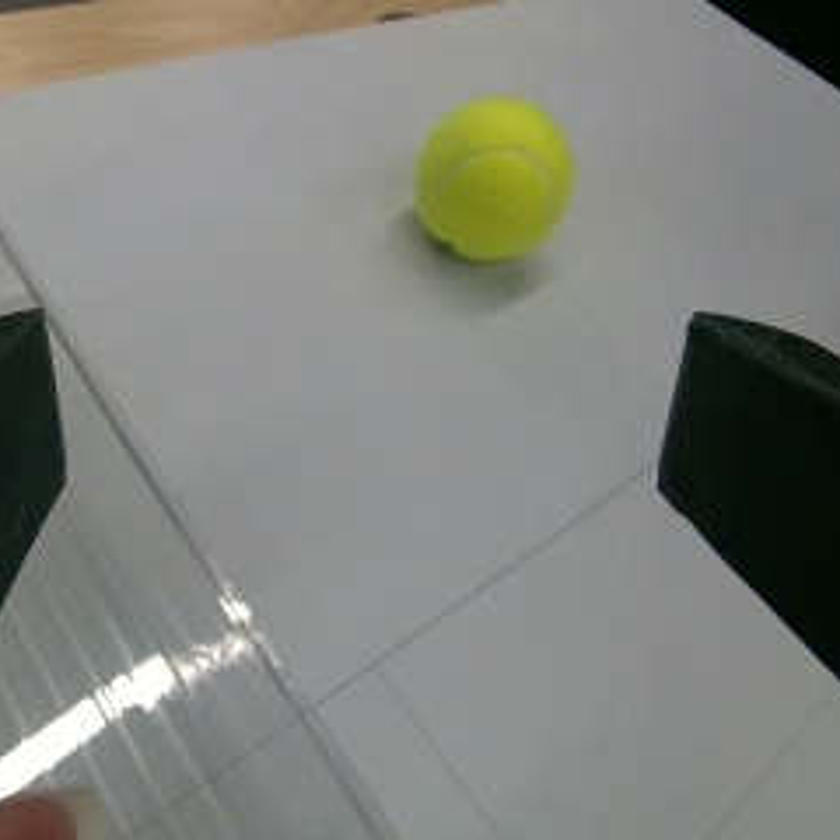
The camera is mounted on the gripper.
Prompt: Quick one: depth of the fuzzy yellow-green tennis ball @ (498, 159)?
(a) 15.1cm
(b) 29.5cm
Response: (b) 29.5cm

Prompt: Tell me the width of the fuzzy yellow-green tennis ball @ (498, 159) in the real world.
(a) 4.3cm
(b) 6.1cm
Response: (b) 6.1cm

